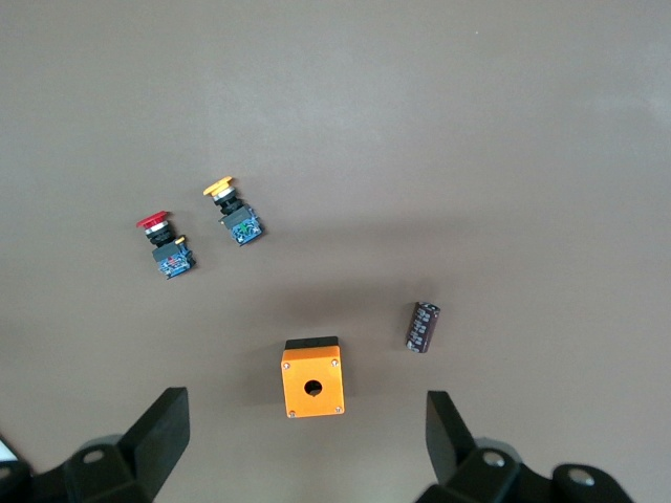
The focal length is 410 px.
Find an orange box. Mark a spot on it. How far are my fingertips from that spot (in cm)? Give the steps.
Where the fingertips would meet: at (311, 400), depth ≈ 16.4 cm
Orange box: at (310, 361), depth ≈ 48.9 cm
Forward = object depth − fingertip depth = 48.9 − 16.4 = 32.5 cm
Right of the fingertips ≈ -2.2 cm
Down from the fingertips ≈ 7.0 cm
Straight-line distance = √(forward² + right² + down²) = √(32.5² + (-2.2)² + 7.0²) = 33.3 cm
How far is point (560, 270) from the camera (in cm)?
53.9
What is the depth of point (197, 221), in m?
0.510
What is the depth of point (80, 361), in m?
0.546
